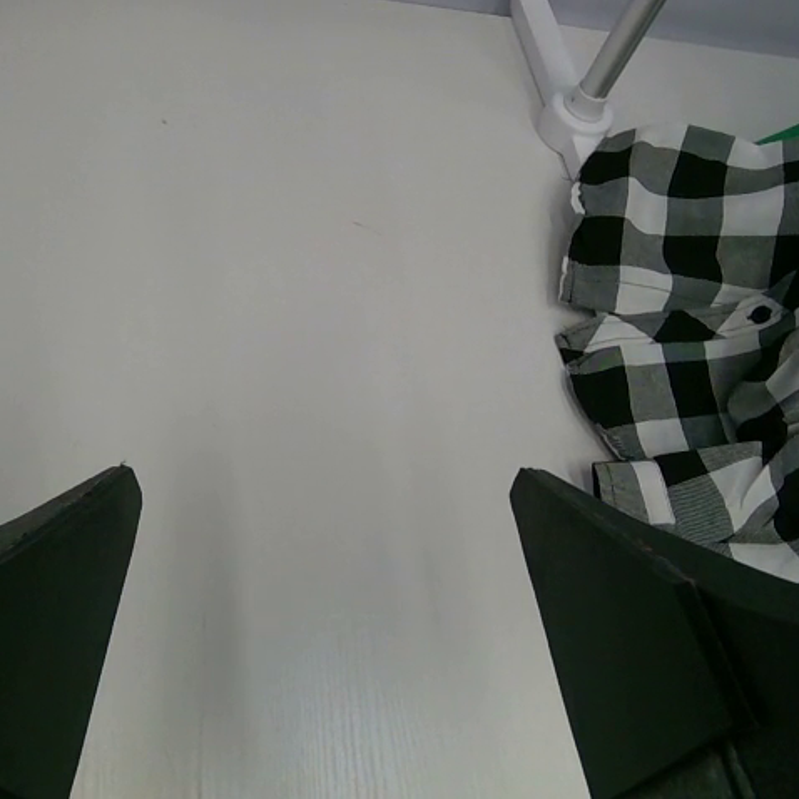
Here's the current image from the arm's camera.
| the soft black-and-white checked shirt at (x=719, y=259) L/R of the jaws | Right. |
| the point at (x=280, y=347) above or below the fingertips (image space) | Above. |
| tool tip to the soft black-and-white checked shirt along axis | 31 centimetres. |
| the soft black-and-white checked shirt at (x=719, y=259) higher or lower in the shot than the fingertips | Higher. |
